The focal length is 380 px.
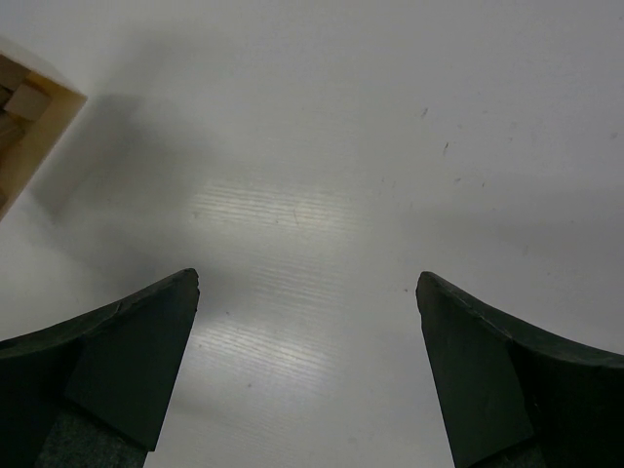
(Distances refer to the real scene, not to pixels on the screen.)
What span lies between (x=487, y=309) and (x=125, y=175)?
40.2 cm

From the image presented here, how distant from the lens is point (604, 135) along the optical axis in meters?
0.288

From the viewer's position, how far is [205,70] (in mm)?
394

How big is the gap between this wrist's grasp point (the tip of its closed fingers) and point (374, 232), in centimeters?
18.6

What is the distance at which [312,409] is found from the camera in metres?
0.323

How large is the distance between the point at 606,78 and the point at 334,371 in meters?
0.317

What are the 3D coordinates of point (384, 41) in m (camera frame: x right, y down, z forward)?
(0.059, -0.173, 0.345)

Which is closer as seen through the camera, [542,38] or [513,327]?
[513,327]

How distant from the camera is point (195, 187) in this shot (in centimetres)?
38.0

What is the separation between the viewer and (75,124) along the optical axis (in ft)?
1.421

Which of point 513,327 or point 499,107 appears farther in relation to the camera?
point 499,107

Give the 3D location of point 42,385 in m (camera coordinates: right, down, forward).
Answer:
(-0.050, 0.028, 0.068)

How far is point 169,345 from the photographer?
4.83 inches

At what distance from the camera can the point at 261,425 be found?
33.3 centimetres

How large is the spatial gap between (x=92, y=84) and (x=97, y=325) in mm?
445

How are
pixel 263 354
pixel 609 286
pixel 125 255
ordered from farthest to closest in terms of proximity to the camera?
pixel 125 255
pixel 263 354
pixel 609 286

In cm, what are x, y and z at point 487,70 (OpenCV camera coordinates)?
(14.1, -13.5, 31.7)

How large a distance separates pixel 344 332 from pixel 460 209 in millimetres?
140

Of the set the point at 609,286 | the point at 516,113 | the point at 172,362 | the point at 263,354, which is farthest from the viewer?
the point at 263,354

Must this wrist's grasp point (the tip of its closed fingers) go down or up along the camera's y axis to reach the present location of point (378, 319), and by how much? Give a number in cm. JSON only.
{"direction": "down", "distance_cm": 5.4}

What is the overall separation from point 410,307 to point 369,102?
0.182 m

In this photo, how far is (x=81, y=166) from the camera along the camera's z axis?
1.390ft

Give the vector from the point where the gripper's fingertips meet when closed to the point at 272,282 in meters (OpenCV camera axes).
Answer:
(-0.037, 0.027, 0.197)

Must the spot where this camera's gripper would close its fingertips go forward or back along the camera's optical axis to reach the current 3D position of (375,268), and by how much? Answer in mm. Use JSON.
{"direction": "forward", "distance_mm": 174}

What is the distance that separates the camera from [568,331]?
279 mm

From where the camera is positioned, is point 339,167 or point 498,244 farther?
point 339,167

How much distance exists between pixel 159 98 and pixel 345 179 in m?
0.226
